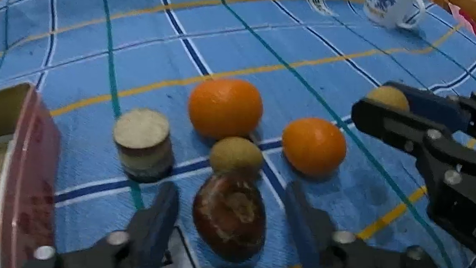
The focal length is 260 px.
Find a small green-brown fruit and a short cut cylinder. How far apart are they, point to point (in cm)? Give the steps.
Small green-brown fruit: pixel (236, 156), depth ≈ 13.5 cm
Short cut cylinder: pixel (143, 139), depth ≈ 13.0 cm
Offset across the image ≈ 5.0 cm
Depth offset = 13.5 - 13.0 = 0.5 cm
Total distance = sqrt(offset across the image^2 + depth offset^2) = sqrt(5.0^2 + 0.5^2) = 5.0 cm
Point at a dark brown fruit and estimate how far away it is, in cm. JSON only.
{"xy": [230, 223], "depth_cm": 10.6}
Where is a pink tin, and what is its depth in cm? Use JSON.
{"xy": [27, 172], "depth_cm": 10.1}
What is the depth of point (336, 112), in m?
0.194
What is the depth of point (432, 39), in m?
0.326
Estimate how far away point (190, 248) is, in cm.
11.7
